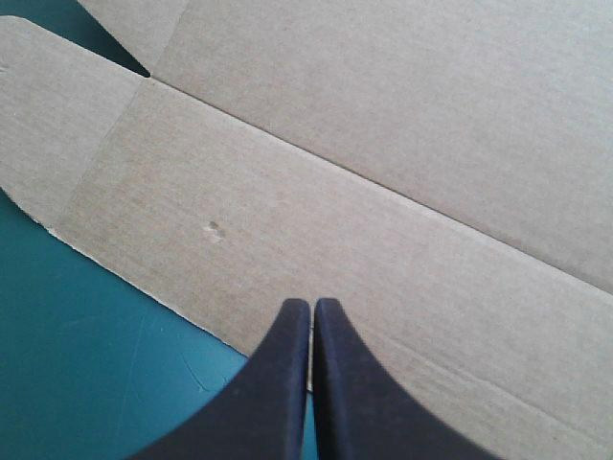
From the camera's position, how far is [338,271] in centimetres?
23.3

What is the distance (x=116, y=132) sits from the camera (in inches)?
10.24

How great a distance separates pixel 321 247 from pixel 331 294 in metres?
0.024

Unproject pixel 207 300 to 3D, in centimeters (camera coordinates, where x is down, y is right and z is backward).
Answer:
(4.6, -4.9, -23.6)

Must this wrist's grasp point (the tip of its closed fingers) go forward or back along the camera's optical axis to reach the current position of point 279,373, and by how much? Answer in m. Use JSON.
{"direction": "back", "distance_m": 0.039}

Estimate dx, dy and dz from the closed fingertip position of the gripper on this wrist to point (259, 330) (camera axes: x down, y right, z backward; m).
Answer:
(0.027, -0.024, -0.106)

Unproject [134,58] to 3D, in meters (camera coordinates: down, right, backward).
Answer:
(-0.088, -0.100, -0.280)

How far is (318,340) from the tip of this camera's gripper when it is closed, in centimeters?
2.5

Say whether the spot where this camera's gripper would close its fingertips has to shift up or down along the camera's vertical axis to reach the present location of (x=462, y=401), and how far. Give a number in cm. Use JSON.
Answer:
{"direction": "down", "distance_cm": 5.3}

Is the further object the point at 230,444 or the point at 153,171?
the point at 153,171

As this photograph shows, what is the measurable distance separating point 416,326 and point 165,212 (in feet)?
0.452

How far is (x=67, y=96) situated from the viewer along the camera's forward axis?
262 mm

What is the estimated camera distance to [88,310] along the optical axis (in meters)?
0.234

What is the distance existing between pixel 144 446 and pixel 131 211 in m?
0.112

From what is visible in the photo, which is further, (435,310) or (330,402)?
(435,310)

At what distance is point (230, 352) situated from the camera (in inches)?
9.00

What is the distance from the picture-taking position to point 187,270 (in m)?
0.240

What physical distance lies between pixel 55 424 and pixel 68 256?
0.079 metres

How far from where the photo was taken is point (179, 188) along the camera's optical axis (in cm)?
25.0

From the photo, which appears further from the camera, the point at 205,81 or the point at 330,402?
the point at 205,81

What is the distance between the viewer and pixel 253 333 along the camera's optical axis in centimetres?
22.8

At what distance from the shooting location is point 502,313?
22.3cm

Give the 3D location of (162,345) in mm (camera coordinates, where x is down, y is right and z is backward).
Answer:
(66, -69, -228)

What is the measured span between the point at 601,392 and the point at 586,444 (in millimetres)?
23

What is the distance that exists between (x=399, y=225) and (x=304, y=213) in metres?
0.049
